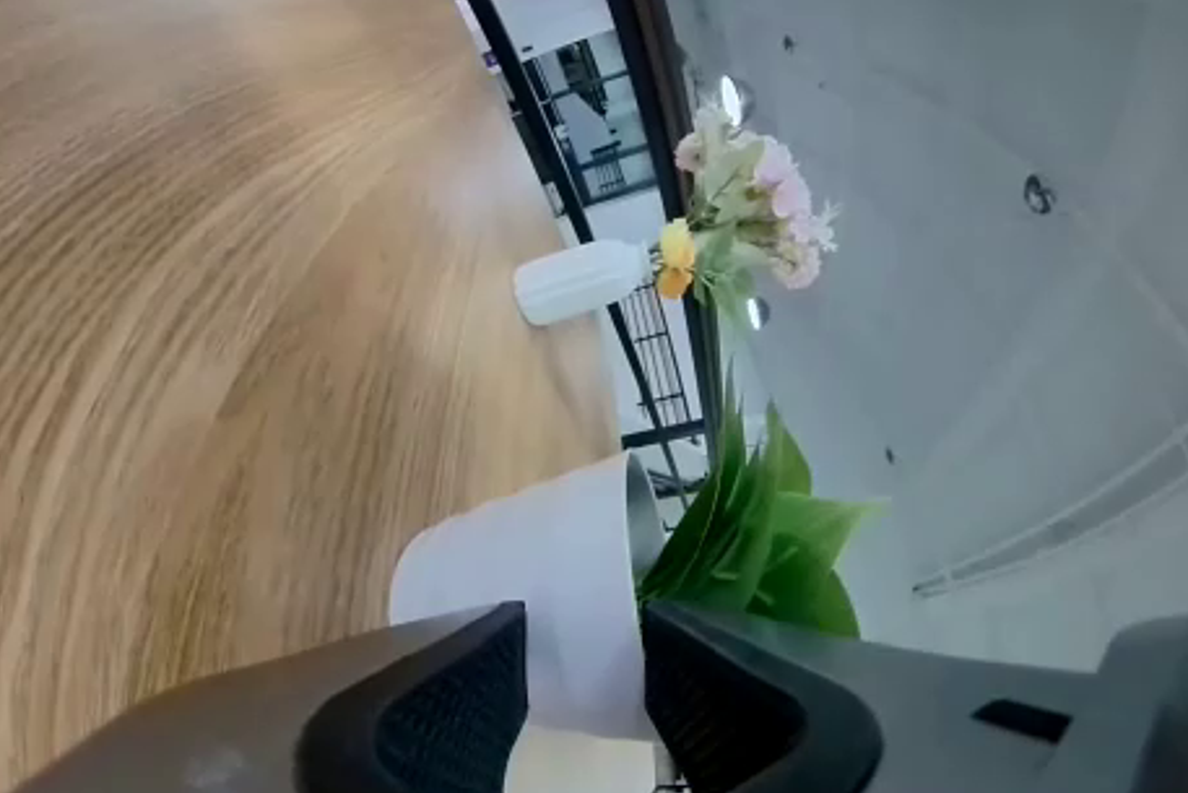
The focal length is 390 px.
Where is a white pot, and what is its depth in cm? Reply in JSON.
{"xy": [588, 276], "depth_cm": 33.5}
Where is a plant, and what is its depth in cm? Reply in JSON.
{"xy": [752, 217], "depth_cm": 31.0}
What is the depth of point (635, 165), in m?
6.574
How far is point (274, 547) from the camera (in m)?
0.096
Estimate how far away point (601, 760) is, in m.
0.305
